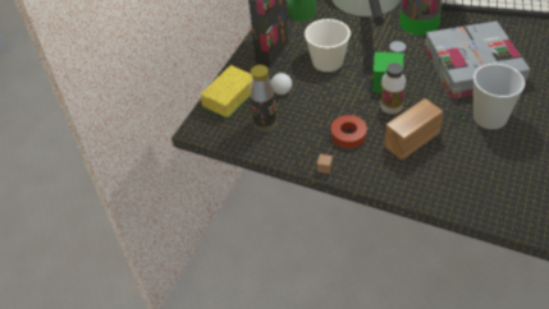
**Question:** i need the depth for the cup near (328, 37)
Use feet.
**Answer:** Approx. 4.4 feet

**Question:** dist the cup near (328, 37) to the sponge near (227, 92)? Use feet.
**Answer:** Approx. 0.9 feet

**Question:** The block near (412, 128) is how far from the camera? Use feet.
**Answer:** Approx. 3.7 feet

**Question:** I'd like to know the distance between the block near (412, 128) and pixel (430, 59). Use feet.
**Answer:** Approx. 0.9 feet

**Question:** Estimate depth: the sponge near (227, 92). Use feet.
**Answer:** Approx. 4.1 feet

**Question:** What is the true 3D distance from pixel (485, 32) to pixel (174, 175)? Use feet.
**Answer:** Approx. 3.1 feet

